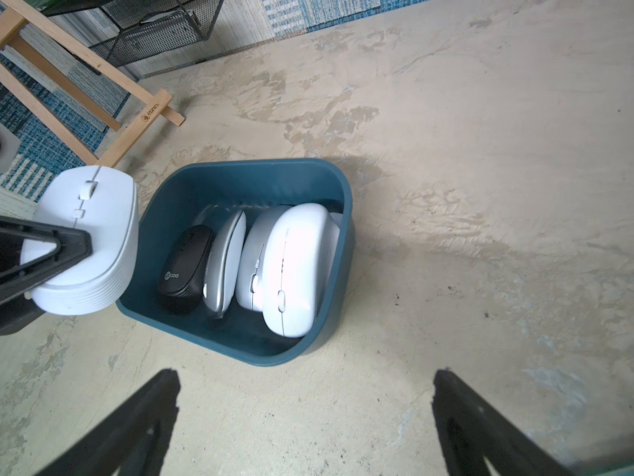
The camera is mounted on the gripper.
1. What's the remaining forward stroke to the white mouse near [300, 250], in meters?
0.126 m.
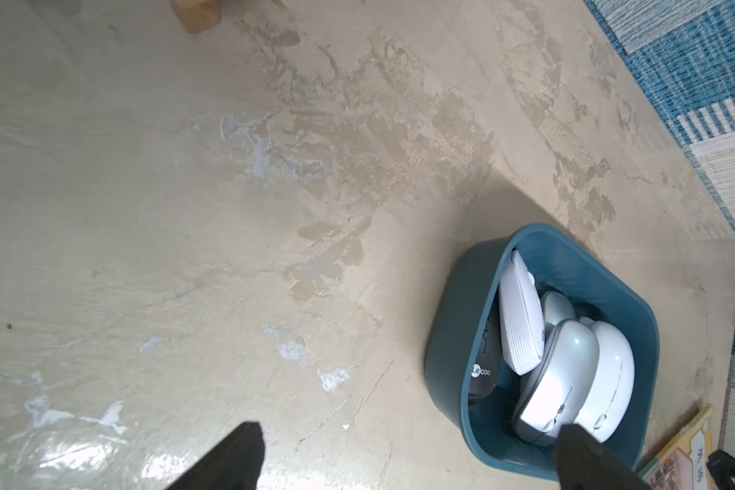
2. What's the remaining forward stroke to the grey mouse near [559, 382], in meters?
0.134 m.
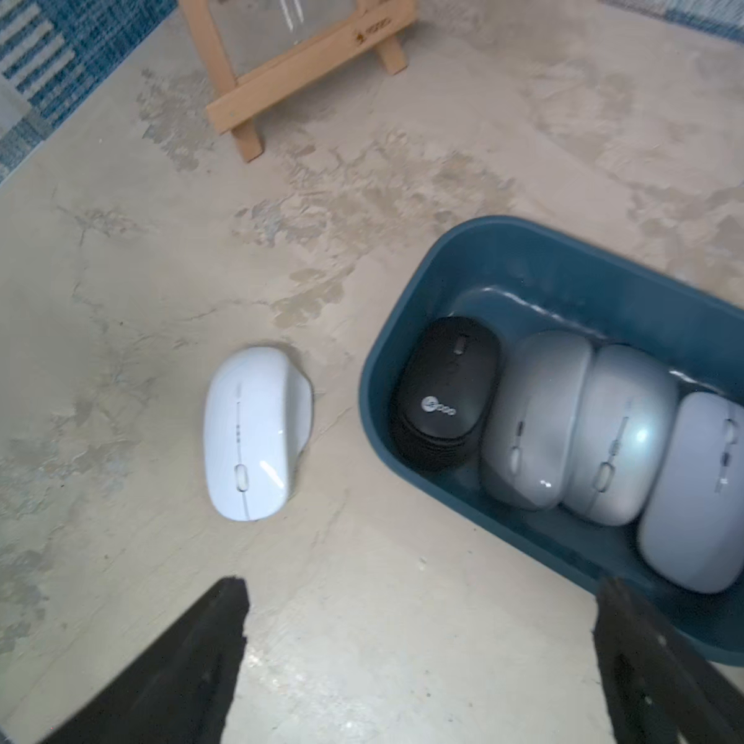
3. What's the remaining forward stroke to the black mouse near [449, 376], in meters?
0.178 m.
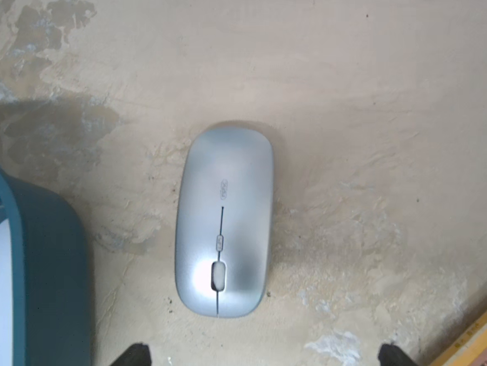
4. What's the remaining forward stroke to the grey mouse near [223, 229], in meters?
0.077 m.
